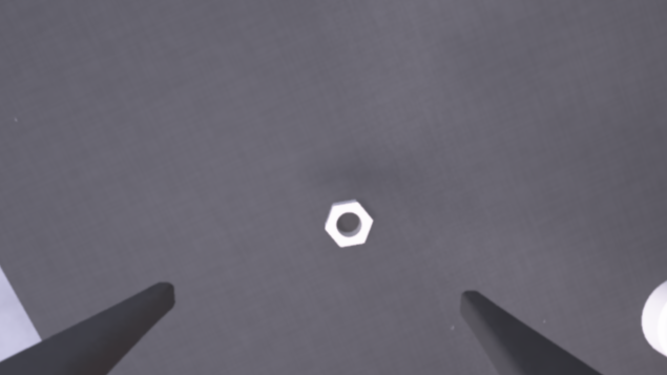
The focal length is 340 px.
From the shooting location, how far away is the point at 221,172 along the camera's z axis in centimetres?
32.6

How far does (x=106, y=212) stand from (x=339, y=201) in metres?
0.23

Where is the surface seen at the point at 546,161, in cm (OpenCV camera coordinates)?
(21.1, -2.6, 33.5)

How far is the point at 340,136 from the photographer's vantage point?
326mm

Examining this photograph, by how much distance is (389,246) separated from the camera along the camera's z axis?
33.9cm

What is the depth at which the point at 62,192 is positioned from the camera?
32.4 cm

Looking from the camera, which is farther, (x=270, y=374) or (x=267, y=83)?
(x=270, y=374)

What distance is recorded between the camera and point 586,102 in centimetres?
33.1

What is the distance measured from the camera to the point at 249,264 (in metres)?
0.34

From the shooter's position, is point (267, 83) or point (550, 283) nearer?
point (267, 83)

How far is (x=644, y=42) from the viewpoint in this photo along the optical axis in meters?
0.33

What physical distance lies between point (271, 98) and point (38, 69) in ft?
0.70

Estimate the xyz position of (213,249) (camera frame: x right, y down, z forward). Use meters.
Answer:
(-0.118, 0.061, 0.334)

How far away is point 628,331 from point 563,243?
0.403 feet

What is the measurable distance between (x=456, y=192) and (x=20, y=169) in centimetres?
41.9

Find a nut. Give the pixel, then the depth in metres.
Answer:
(354, 234), 0.322 metres

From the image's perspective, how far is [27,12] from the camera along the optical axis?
30.6 cm
